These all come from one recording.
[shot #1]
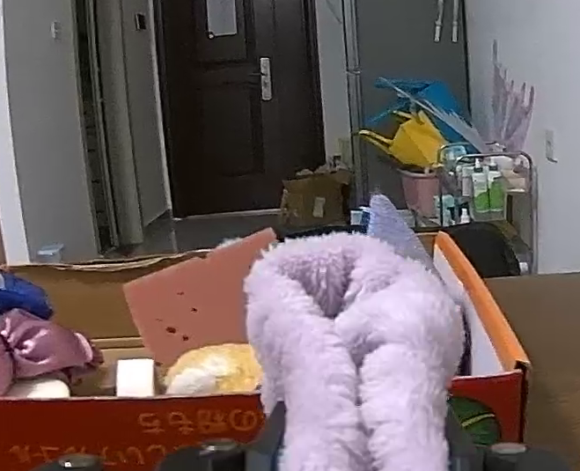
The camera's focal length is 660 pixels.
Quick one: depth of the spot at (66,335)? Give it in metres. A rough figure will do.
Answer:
Roughly 0.4 m.
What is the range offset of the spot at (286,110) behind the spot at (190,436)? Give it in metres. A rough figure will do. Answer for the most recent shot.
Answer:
Roughly 4.5 m.
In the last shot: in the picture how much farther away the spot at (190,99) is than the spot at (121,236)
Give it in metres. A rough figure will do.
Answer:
Roughly 0.8 m.
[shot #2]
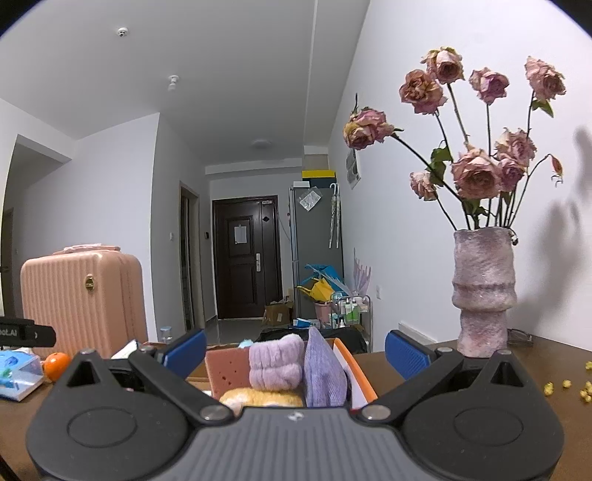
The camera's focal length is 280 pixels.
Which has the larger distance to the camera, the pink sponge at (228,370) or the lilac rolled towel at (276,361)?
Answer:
The pink sponge.
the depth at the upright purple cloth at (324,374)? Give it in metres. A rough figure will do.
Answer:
Roughly 0.3 m.
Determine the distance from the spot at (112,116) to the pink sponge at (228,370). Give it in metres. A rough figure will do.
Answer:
Roughly 3.4 m.
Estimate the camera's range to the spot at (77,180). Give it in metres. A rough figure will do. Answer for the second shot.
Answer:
Roughly 2.4 m.
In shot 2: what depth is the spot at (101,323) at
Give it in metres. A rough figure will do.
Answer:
Roughly 0.4 m.
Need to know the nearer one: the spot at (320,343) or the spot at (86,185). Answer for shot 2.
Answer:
The spot at (320,343).
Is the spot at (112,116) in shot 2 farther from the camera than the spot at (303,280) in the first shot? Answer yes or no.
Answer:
Yes.
